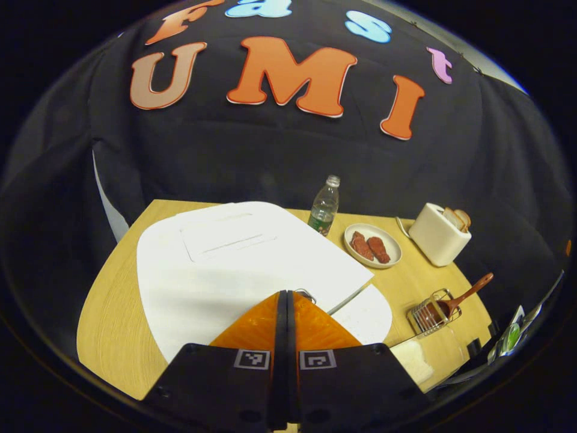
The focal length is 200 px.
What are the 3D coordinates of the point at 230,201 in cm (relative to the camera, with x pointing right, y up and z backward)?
(-21.3, 6.4, -68.1)

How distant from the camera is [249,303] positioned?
15.1cm

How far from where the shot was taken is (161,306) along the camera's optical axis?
0.129 m

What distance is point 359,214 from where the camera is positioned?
71.8 centimetres

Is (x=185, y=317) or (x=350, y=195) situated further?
(x=350, y=195)

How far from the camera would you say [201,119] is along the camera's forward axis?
478mm

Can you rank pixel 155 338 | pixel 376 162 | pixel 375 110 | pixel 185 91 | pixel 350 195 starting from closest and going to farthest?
pixel 155 338 → pixel 185 91 → pixel 375 110 → pixel 376 162 → pixel 350 195

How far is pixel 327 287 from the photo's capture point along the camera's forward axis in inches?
6.74

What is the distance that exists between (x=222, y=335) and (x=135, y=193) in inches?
36.57

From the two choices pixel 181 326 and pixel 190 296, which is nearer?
pixel 181 326

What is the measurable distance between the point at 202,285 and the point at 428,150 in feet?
2.781

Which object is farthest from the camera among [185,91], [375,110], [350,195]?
[350,195]

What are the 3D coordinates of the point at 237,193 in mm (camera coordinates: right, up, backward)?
(-182, 94, -661)

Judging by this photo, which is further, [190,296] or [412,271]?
[412,271]

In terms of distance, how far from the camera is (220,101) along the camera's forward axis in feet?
1.453

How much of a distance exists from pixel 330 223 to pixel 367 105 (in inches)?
17.46

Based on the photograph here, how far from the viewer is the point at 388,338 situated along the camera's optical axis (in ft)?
0.871

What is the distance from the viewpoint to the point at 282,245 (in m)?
0.217

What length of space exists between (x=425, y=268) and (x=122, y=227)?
4.373 feet

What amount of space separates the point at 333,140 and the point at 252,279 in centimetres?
53.9

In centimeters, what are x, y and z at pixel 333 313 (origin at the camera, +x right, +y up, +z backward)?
(4.2, -10.1, -15.4)

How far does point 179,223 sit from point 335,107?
0.538 m

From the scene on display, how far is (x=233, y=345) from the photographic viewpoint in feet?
0.246
